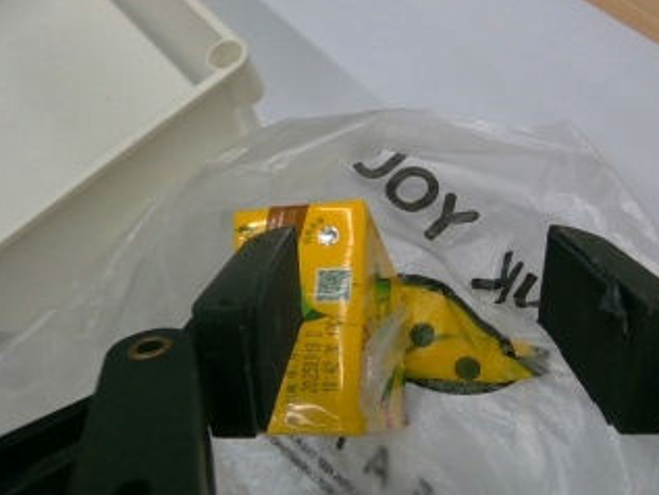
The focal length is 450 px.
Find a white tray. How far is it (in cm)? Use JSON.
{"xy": [111, 86], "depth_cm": 30.1}
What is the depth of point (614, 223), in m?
0.18
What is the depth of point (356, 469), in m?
0.20
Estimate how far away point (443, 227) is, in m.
0.23
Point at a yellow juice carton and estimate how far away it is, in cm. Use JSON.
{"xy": [339, 396], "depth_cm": 11.4}
